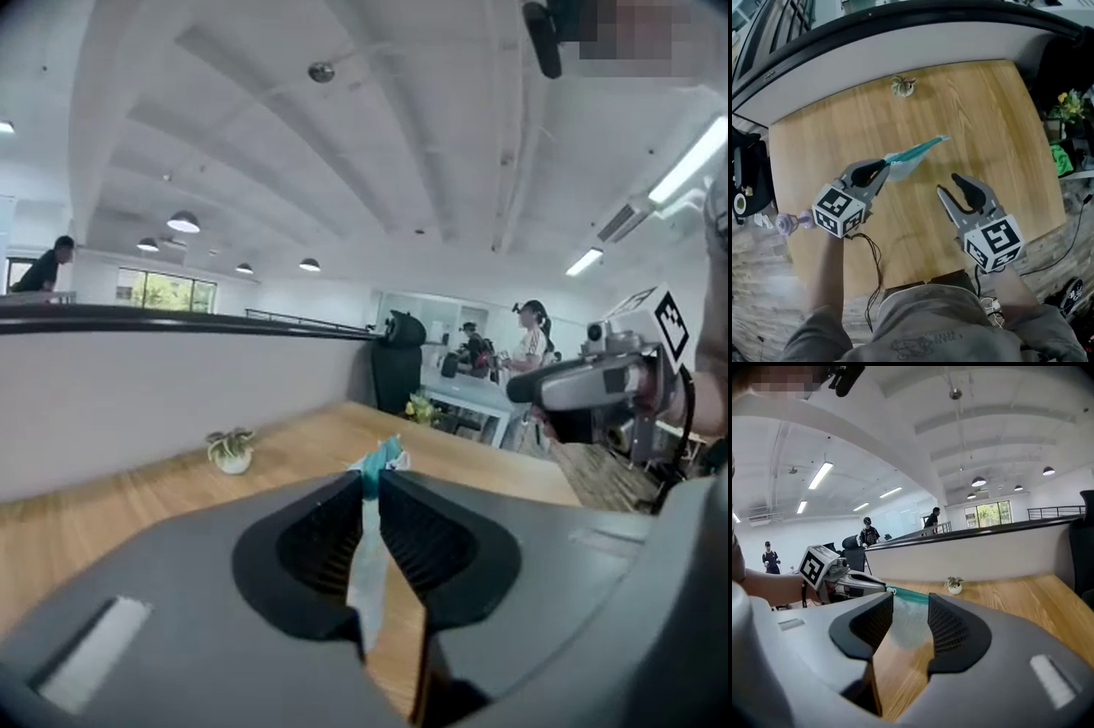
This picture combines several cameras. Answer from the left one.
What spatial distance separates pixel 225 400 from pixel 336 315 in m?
6.01

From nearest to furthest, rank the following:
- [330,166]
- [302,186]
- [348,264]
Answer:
[330,166] < [302,186] < [348,264]

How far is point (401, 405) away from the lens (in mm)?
1075

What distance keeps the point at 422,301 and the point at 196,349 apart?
598.3 centimetres

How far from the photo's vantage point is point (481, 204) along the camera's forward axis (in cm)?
330.1

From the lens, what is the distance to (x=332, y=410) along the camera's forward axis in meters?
0.76

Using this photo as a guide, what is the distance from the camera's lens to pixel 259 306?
647.3cm

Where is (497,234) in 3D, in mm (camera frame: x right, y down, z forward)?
(2681, -2670, 3782)

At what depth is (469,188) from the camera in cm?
300.5

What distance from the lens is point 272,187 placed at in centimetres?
369.2

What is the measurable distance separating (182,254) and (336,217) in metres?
4.33

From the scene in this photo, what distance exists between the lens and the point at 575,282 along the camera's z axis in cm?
385.7

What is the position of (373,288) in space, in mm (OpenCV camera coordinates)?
(254, -2091, 5935)

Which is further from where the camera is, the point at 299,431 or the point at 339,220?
the point at 339,220

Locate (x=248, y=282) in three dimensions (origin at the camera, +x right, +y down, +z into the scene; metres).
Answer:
(-3.621, -2.542, 6.451)

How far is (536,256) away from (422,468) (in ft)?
20.14

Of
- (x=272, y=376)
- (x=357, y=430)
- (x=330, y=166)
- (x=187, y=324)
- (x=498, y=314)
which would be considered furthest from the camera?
(x=498, y=314)

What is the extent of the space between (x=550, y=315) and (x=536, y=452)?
140.15 inches

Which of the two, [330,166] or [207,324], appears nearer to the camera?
[207,324]

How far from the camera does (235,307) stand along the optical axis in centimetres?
642.2

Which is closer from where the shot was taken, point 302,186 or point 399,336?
point 399,336

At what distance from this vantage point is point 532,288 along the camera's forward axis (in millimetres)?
4380

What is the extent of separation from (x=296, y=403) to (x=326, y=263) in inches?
250.31
